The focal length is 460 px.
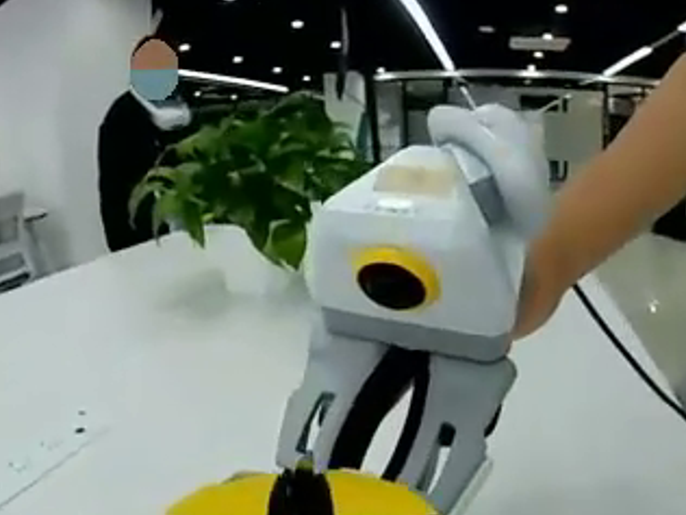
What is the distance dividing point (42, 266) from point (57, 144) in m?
0.819

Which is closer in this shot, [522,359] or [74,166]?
[522,359]

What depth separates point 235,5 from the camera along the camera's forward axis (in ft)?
13.606

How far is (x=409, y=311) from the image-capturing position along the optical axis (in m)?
0.148

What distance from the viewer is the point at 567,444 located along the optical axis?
0.345m

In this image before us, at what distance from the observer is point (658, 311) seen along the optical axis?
8.902ft

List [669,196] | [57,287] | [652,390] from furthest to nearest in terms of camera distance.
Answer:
[57,287] → [652,390] → [669,196]

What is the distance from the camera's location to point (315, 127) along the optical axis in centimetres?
75.6

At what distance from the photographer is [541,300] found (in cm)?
20.0

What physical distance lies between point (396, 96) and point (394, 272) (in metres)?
5.724

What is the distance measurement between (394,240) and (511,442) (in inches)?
12.25

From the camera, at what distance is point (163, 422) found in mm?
395

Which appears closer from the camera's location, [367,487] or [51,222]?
[367,487]

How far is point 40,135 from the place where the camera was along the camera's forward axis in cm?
257.9

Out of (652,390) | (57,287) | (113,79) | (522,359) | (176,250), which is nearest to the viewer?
(652,390)

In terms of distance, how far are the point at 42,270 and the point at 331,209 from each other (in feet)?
9.838

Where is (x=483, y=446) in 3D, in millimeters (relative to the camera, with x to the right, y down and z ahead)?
(49, 64, 143)

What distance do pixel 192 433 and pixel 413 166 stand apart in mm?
344

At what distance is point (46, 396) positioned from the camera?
1.380 feet

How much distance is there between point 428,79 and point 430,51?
39.0 centimetres

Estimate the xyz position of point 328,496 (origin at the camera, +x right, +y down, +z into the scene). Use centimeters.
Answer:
(-0.2, 5.2, 9.1)

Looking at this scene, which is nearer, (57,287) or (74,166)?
(57,287)

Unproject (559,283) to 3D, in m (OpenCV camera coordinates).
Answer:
(0.105, 0.012, 0.205)
